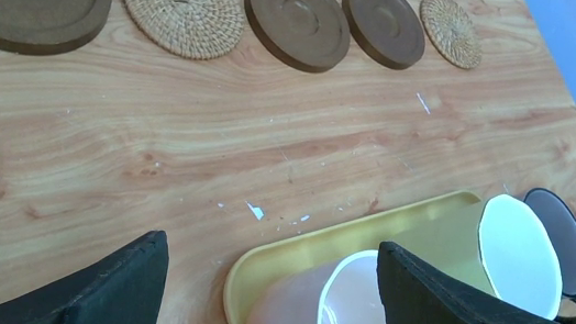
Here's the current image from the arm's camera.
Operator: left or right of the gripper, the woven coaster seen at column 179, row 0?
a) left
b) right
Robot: a
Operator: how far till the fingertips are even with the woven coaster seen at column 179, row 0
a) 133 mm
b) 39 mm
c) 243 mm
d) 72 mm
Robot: c
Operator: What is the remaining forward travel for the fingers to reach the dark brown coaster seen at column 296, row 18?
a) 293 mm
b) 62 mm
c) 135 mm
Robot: a
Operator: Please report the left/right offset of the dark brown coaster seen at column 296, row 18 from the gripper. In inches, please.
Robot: right by 0.6 in
